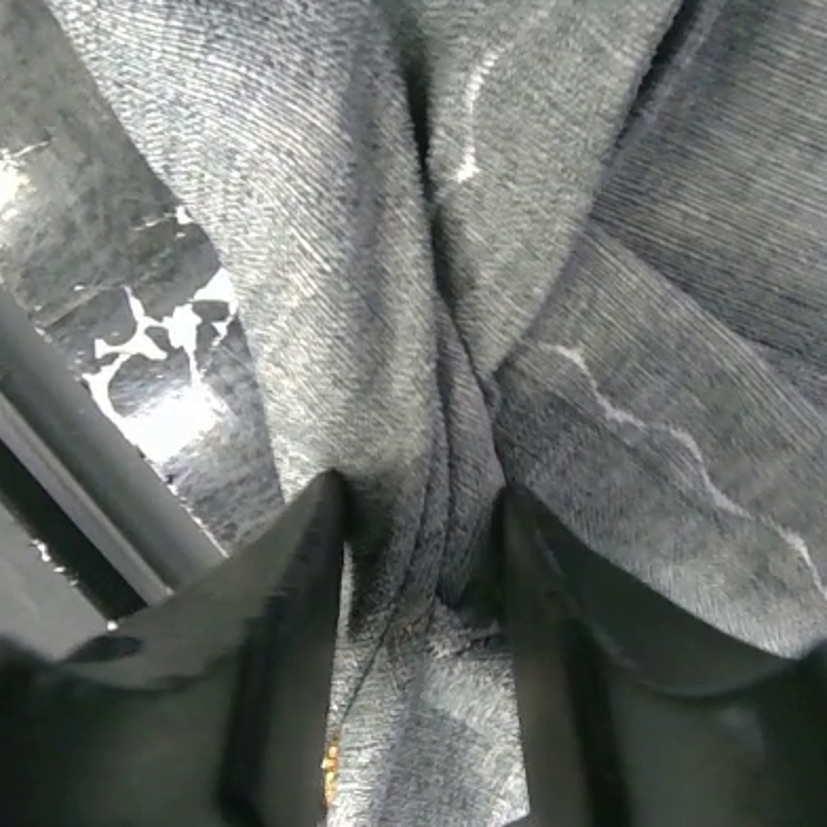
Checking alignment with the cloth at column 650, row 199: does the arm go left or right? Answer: right
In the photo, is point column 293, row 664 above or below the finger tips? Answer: below
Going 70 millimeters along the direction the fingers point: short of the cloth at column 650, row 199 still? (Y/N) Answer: N
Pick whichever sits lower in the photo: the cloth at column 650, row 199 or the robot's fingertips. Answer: the robot's fingertips
